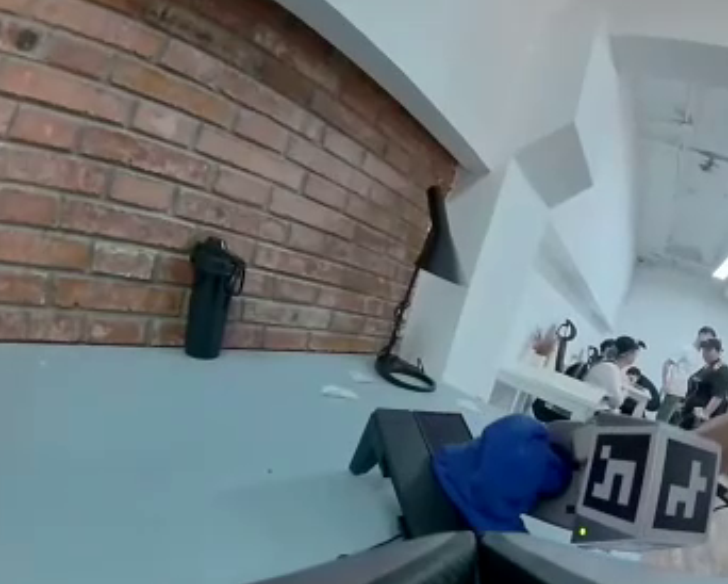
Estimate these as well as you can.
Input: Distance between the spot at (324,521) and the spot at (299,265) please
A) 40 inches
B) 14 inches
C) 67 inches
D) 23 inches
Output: D
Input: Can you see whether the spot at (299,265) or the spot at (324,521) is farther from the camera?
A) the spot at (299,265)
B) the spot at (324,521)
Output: A
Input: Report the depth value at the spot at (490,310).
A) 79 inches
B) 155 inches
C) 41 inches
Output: C
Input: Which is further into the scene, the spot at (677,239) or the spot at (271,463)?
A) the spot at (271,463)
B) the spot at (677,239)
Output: B
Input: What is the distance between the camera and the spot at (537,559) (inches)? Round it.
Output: 2 inches
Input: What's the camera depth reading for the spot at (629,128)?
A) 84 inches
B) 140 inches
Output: A
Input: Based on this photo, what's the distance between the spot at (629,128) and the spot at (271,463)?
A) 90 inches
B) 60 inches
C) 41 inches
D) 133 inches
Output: D
